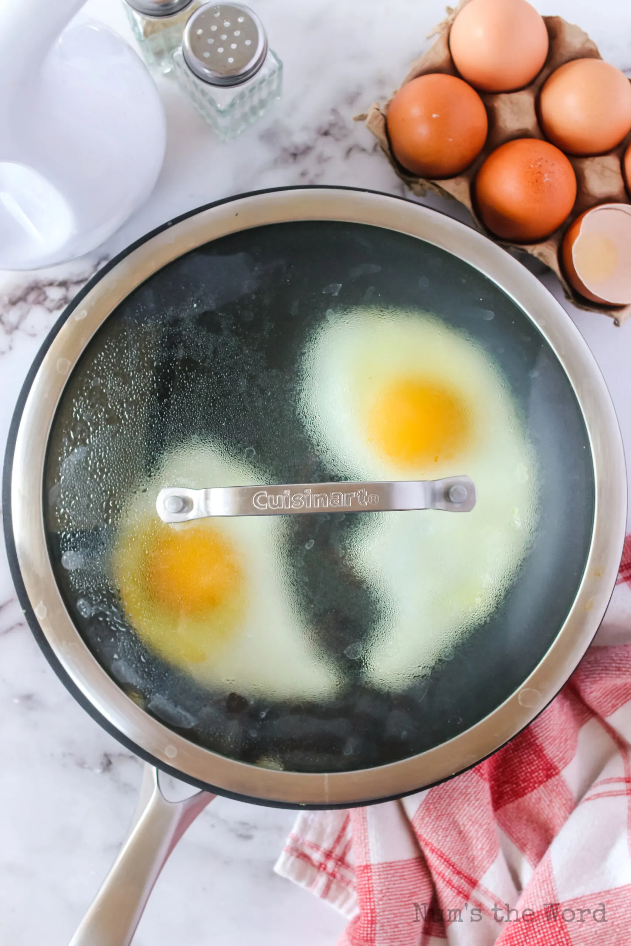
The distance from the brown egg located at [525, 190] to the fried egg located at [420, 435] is 13.1 centimeters.
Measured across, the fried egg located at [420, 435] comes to 8.3 centimeters.
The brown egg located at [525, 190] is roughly 4.6 centimeters across.
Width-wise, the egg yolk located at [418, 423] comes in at 4.4 centimeters.
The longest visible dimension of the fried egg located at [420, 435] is 14.7 centimeters.
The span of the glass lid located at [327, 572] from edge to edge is 23.1 centimeters.
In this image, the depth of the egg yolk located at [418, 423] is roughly 38.4 centimeters.
